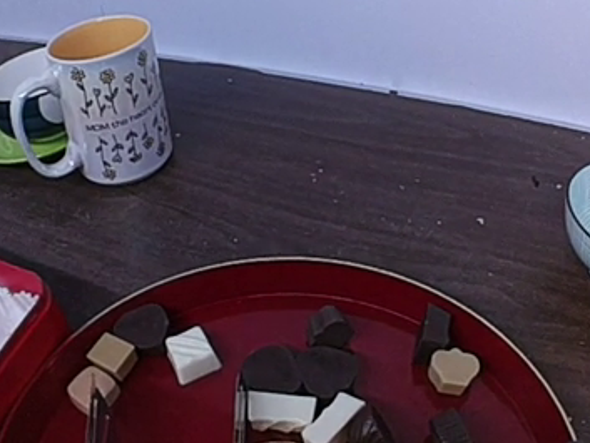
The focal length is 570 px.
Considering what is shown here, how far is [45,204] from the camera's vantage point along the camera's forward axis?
0.451 metres

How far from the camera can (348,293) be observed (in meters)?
0.352

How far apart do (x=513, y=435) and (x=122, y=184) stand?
354mm

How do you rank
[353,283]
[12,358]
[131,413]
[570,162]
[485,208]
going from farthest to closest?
1. [570,162]
2. [485,208]
3. [353,283]
4. [131,413]
5. [12,358]

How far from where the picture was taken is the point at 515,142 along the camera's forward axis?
19.19 inches

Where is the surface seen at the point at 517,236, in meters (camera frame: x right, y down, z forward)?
(0.164, 0.013, 0.398)

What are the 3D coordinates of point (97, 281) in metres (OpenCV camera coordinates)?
(-0.140, 0.044, 0.386)

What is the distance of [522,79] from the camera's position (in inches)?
20.68

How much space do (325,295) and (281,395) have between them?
0.276 feet

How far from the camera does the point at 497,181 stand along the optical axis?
1.462 feet

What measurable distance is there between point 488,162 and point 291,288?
21.9 cm

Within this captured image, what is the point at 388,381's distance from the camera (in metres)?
0.313

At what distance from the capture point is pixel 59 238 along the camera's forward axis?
42.0 centimetres

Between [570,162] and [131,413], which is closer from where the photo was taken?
[131,413]

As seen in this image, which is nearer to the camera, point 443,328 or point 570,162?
point 443,328

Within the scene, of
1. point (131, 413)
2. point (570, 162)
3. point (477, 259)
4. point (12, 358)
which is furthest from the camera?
point (570, 162)

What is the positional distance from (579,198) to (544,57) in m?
0.213

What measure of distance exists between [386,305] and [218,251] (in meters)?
0.130

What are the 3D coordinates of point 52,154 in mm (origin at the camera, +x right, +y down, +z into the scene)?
(-227, -58, 496)

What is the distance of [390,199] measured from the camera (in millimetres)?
437

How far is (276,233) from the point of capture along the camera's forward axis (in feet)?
1.364

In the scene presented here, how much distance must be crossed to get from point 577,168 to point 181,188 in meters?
0.342
